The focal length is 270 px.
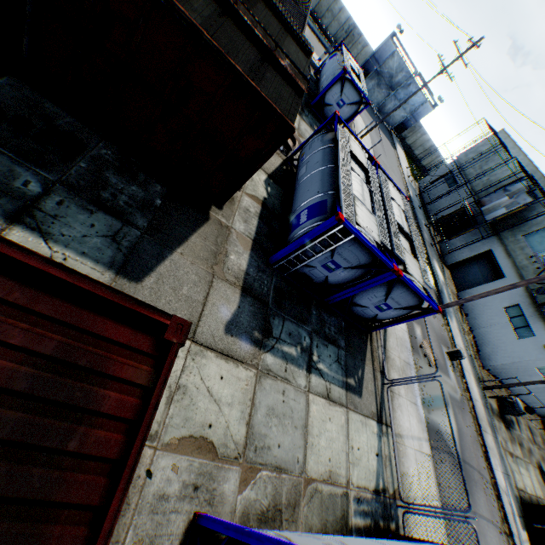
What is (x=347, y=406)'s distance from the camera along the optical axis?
9.02 meters

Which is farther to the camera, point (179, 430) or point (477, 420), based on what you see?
point (477, 420)

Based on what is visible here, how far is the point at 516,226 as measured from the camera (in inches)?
990

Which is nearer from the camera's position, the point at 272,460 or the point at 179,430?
the point at 179,430

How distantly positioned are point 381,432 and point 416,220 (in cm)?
2430

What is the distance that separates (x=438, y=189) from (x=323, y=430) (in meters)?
36.3

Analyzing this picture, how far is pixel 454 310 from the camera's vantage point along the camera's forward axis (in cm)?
2345

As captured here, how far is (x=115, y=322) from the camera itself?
2713 mm

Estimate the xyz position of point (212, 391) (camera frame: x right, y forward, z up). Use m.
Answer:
(-1.35, 6.14, -2.68)

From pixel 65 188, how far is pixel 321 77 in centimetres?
2172

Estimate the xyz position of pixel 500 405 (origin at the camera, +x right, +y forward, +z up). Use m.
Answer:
(17.23, 20.61, -10.08)

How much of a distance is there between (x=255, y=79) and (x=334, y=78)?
15433mm

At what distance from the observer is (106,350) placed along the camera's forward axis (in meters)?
2.58

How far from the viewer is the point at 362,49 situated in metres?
34.6

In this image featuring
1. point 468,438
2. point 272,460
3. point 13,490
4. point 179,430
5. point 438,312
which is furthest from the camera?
point 468,438

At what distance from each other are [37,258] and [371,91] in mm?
46180

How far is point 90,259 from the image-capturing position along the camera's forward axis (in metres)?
5.53

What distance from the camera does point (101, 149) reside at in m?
6.71

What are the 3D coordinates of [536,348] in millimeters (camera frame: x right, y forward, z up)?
(19344, 20000, -5594)

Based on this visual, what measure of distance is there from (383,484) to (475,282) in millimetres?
23966

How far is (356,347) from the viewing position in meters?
10.8

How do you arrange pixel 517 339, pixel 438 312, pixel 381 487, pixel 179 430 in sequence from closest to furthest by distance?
pixel 179 430
pixel 381 487
pixel 438 312
pixel 517 339

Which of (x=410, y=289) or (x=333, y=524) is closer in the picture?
(x=333, y=524)
